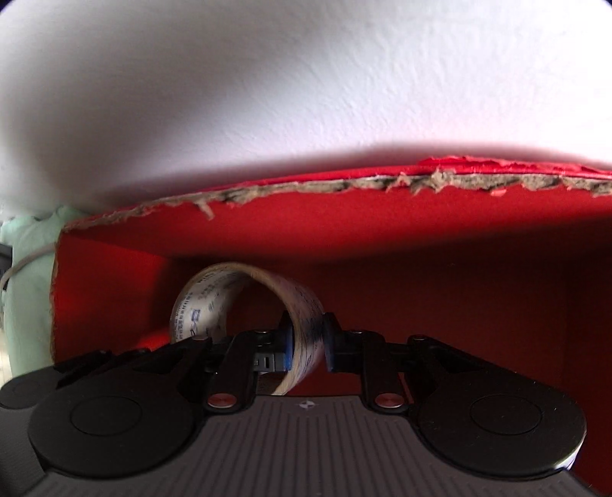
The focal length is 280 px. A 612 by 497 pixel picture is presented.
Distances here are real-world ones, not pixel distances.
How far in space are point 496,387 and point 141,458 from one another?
8.2cm

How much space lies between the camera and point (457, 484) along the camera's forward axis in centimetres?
3.3

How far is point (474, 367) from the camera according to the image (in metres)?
0.067

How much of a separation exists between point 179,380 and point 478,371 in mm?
80

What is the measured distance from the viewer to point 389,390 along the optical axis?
0.063m

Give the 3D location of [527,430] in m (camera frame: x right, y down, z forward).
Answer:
(0.047, 0.037, 0.040)

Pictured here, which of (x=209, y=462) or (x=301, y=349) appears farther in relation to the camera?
(x=301, y=349)

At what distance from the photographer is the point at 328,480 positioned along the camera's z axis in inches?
1.51

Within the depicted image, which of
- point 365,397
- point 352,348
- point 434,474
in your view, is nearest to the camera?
point 434,474

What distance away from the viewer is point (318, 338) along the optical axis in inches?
5.16

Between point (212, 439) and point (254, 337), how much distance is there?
1.86 inches

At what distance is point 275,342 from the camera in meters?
0.096

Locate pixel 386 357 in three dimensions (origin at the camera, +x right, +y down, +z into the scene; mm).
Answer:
(22, 28, 78)

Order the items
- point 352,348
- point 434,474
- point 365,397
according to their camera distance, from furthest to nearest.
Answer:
point 352,348
point 365,397
point 434,474

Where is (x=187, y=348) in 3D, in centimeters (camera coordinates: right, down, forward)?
(-3.9, 2.7, 8.0)

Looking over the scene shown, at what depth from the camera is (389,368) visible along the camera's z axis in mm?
72

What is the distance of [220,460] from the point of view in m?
0.041

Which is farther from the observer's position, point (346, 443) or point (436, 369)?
point (436, 369)

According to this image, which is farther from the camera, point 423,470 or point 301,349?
point 301,349

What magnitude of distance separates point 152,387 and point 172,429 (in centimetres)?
1.7

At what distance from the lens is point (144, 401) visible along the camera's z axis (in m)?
0.054

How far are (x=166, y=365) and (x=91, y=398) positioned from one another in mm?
29

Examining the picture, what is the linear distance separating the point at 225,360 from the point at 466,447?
0.065 m
